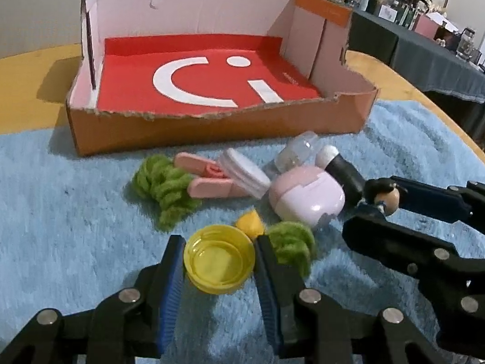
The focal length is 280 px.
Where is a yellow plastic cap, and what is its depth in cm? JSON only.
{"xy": [219, 259], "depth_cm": 11.5}
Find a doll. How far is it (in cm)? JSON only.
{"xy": [385, 195], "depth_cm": 13.5}
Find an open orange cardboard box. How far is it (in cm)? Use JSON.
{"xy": [219, 124], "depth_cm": 20.2}
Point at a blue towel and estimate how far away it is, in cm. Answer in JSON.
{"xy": [13, 230], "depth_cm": 14.6}
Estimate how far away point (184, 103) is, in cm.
26.5
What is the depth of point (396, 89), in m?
0.423
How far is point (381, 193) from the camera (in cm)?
13.7
